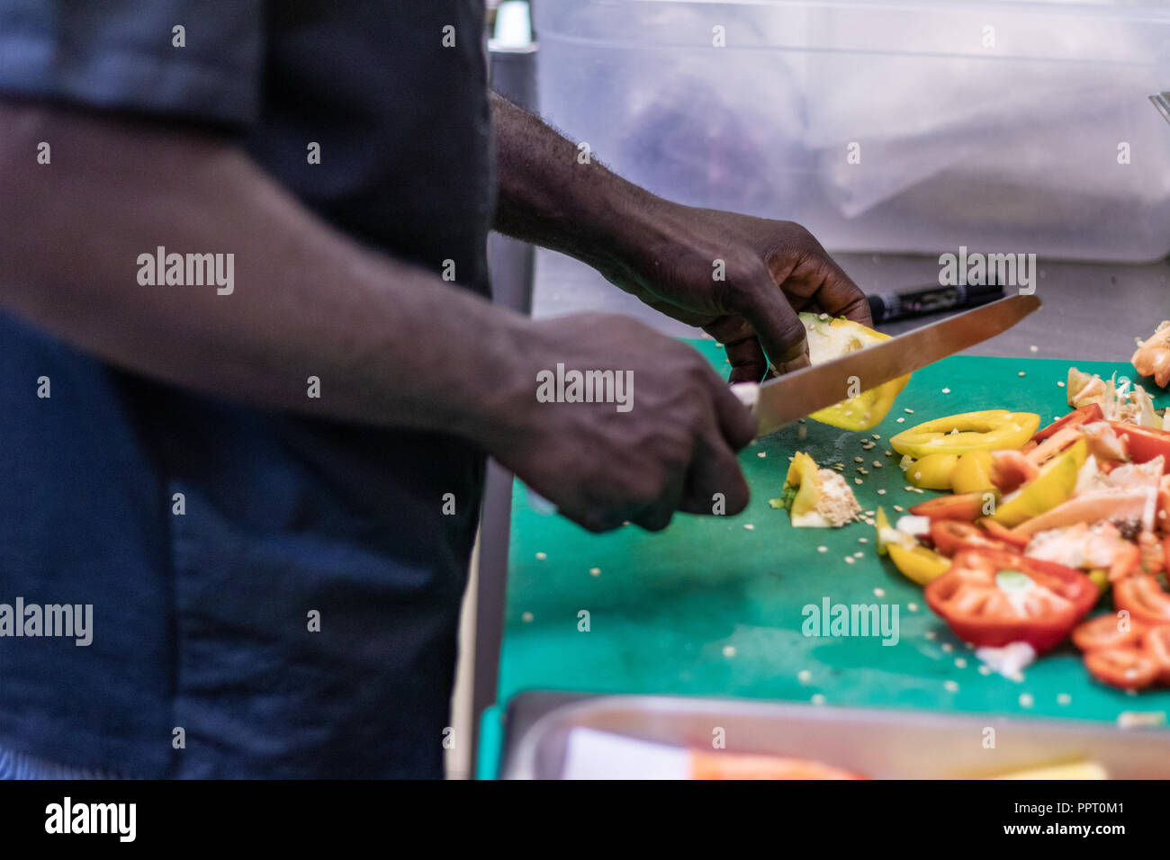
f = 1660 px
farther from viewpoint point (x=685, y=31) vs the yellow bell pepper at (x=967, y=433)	point (x=685, y=31)
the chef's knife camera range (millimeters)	1003
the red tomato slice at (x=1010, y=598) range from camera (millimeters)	902
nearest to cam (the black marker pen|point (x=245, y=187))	point (x=245, y=187)
